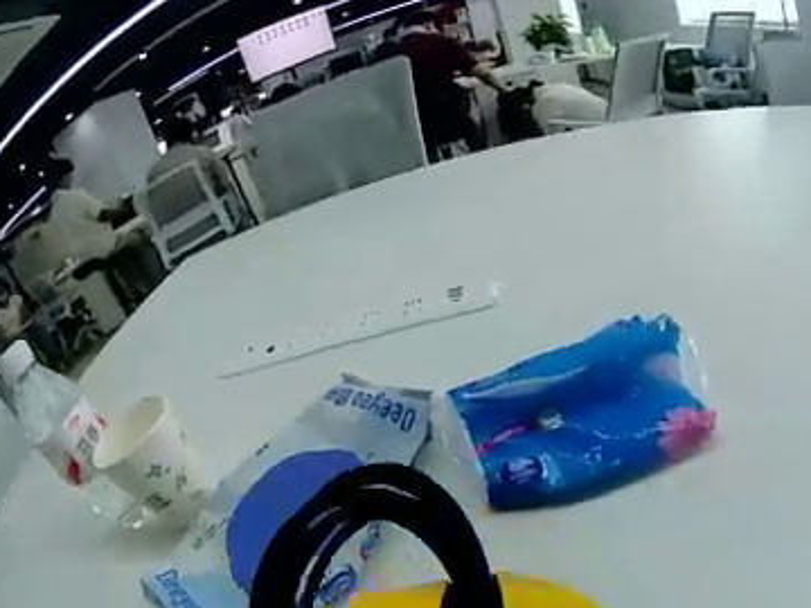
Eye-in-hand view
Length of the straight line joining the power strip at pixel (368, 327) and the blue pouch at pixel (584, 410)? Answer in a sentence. The segment joining the power strip at pixel (368, 327) and the blue pouch at pixel (584, 410) has a length of 10.5 inches.
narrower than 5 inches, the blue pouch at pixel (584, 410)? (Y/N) Y
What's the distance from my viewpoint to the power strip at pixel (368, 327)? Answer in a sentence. Relative to the camera, the power strip at pixel (368, 327) sits at a depth of 18.2 inches.
